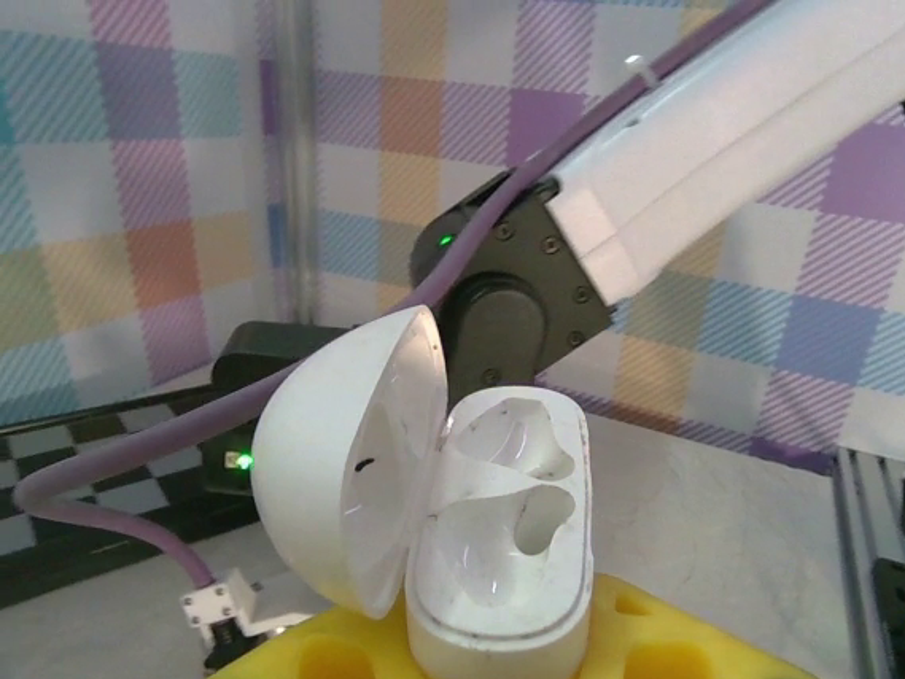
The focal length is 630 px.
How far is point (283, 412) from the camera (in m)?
0.066
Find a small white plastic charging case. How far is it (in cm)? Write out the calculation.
Pixel: (387, 493)
Edges: (306, 359), (585, 638)
Apparent span = √((585 − 306)² + (638 − 359)²) = 395 px
Actual span ≈ 4.3 cm
Depth = focal length × actual span / apparent span = 630 × 4.3 / 395 = 6.9 cm
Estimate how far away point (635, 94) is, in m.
0.229
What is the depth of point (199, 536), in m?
0.471
